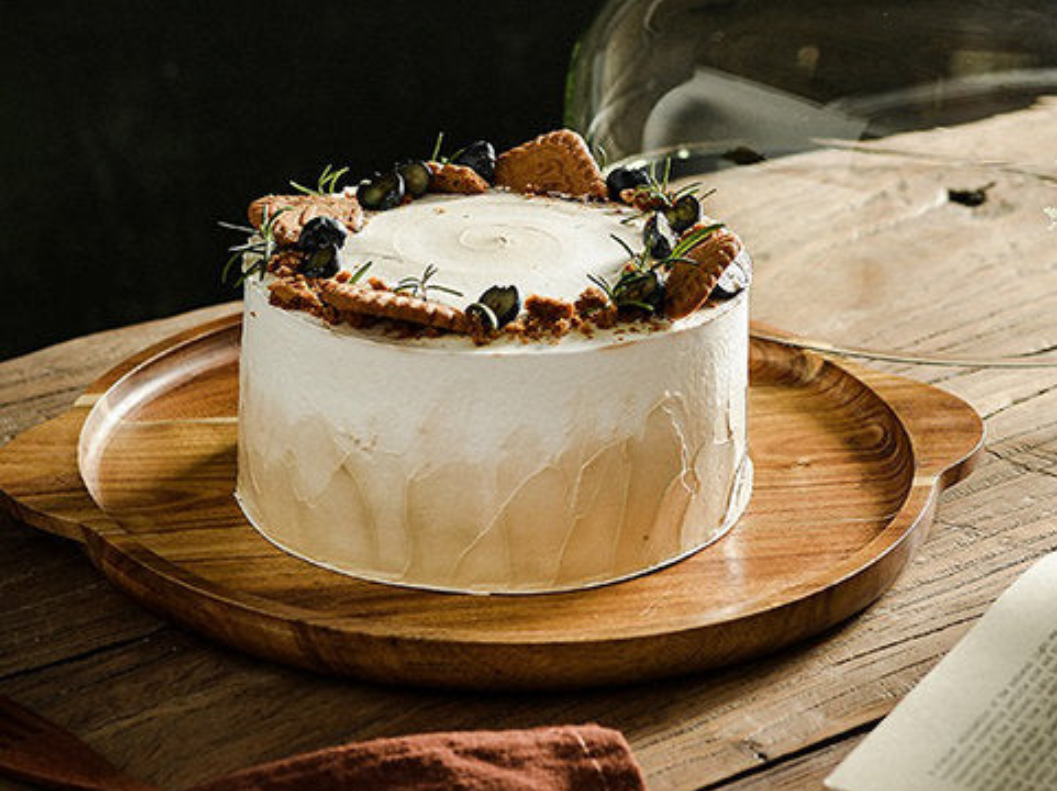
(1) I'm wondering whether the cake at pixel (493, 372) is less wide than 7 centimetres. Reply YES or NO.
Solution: NO
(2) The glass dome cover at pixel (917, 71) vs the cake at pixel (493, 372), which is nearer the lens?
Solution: the cake
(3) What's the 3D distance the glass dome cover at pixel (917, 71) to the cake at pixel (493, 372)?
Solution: 304 millimetres
